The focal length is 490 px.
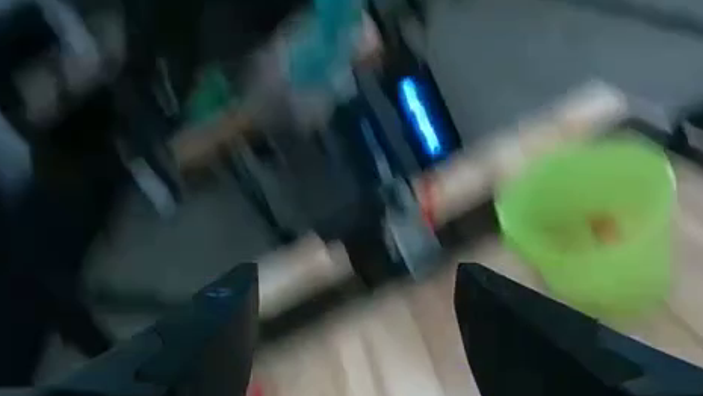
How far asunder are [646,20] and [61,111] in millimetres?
2886

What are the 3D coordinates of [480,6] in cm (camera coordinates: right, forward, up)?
(95.9, 376.0, 143.7)

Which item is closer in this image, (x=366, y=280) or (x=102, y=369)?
(x=102, y=369)

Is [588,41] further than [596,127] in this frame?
Yes

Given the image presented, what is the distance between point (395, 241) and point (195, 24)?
0.490 m

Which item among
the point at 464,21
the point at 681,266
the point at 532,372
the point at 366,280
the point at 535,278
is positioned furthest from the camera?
the point at 464,21

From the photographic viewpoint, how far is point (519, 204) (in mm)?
519

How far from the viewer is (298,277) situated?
30.32 inches

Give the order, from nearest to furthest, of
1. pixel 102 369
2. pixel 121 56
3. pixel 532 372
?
1. pixel 102 369
2. pixel 532 372
3. pixel 121 56

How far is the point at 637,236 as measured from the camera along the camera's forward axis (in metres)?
0.407

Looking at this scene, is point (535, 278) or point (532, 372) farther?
point (535, 278)

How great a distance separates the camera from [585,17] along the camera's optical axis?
2.802 m

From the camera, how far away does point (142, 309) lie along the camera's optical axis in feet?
1.957

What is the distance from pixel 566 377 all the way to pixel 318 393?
0.540 meters

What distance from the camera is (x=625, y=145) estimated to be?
473 millimetres

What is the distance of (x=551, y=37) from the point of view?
283.1cm

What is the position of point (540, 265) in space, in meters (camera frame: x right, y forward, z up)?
(0.165, 0.439, -0.059)

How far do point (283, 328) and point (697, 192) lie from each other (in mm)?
501

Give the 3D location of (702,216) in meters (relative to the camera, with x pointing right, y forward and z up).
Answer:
(0.350, 0.507, -0.019)

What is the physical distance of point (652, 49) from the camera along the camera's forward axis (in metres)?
2.263

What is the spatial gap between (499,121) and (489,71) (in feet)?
1.947

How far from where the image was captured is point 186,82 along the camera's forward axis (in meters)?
0.191

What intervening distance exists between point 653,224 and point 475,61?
2851 mm
